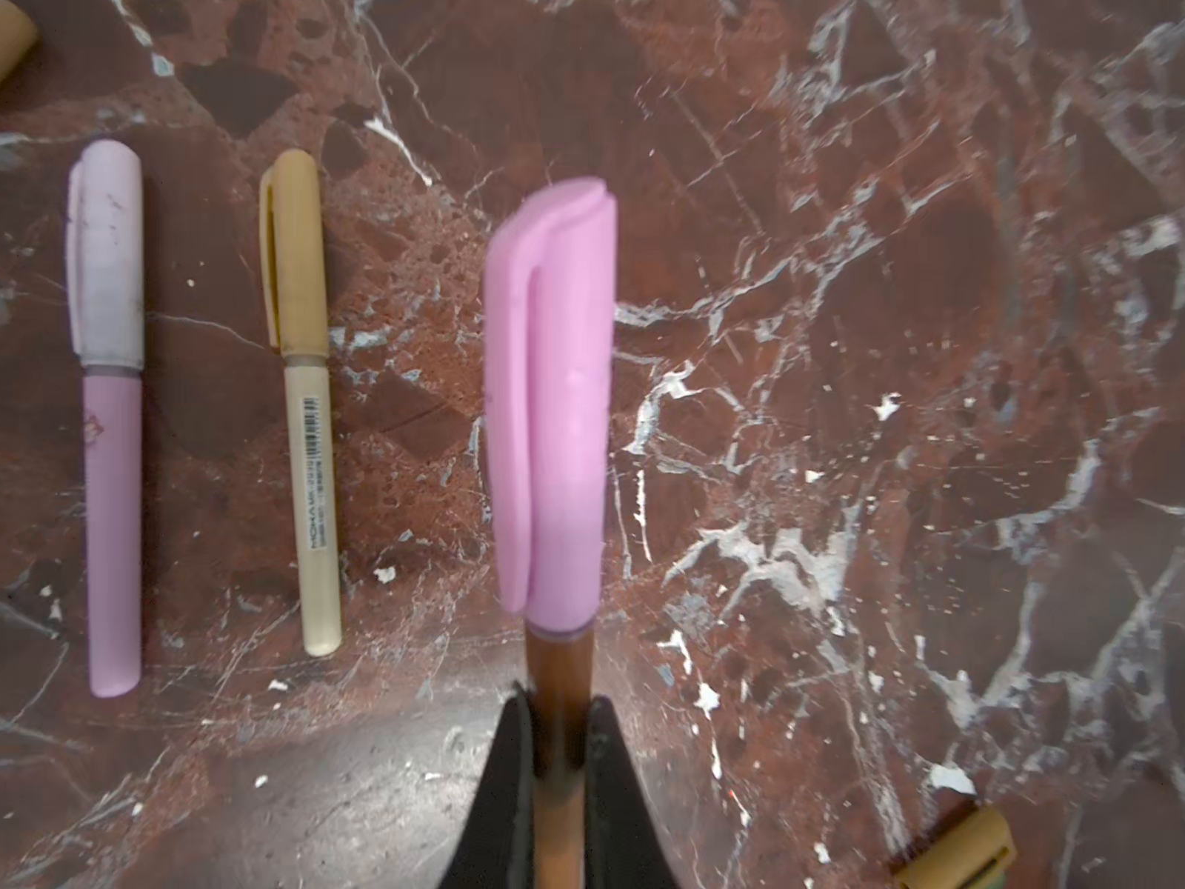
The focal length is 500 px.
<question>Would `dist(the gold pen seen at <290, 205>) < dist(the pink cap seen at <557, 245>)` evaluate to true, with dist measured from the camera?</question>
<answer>no</answer>
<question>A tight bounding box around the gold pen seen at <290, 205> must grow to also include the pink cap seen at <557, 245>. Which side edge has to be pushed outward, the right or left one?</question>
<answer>right</answer>
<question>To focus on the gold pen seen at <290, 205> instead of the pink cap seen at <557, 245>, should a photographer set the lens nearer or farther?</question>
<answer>farther</answer>
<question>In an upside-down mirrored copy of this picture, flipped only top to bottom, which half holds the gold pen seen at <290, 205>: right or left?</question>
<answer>left</answer>
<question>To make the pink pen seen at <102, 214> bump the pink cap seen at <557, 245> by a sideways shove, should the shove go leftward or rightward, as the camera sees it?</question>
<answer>rightward</answer>
